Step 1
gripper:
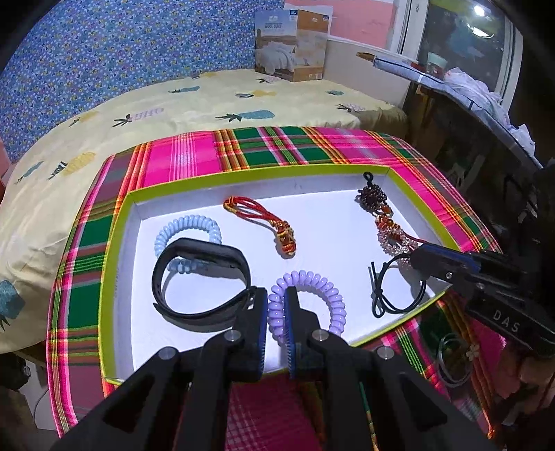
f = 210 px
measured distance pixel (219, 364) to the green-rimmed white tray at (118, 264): 11 cm
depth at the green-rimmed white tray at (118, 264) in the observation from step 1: 12 cm
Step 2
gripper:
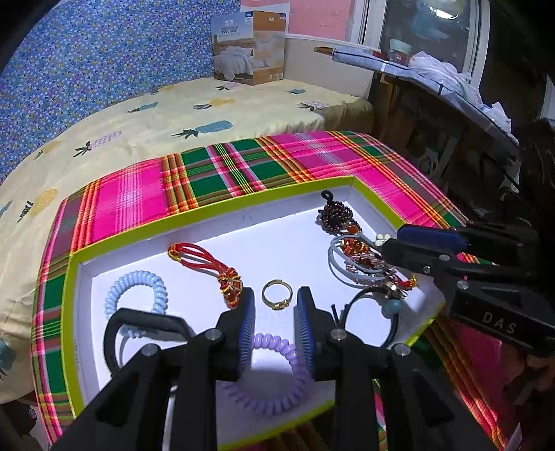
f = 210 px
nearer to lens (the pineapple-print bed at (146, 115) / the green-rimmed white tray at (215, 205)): the green-rimmed white tray
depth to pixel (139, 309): 13 cm
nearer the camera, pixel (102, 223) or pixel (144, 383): pixel (144, 383)
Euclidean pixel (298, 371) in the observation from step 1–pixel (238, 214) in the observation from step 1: 14 cm
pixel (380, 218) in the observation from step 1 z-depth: 19 cm
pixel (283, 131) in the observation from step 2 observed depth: 54 cm
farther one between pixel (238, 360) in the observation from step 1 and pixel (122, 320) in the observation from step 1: pixel (122, 320) in the observation from step 1
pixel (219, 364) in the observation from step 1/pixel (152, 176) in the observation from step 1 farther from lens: pixel (152, 176) in the observation from step 1
